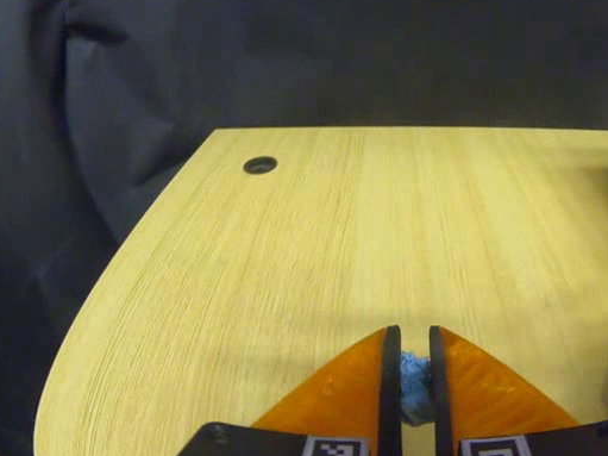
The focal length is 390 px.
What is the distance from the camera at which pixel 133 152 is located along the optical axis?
1.979ft

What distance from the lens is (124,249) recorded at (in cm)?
48.9

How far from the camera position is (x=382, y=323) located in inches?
14.36

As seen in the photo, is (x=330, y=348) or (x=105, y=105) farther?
(x=105, y=105)

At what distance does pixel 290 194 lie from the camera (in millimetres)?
524

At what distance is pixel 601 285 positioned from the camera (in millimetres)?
329

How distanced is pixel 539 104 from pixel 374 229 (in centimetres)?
39.0

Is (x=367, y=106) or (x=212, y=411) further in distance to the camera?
(x=367, y=106)

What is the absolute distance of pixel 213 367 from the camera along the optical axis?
346 millimetres

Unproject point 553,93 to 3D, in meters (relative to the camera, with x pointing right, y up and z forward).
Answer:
(0.410, 0.251, 0.497)

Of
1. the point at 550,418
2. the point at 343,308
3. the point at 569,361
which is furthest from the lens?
the point at 343,308

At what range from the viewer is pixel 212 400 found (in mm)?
316

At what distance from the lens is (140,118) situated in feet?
1.910

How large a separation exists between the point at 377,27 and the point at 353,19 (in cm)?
3.8

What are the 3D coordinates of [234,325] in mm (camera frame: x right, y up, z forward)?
(-76, -115, 383)

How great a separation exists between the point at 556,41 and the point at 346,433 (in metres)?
0.628

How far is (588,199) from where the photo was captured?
16.93 inches

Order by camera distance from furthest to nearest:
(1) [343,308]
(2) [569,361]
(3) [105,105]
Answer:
(3) [105,105], (1) [343,308], (2) [569,361]

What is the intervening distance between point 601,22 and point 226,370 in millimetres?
731

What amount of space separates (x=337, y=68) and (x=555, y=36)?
1.162ft

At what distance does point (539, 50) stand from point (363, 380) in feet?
1.951

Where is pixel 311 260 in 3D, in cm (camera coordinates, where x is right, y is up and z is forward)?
(0.7, -4.3, 44.5)
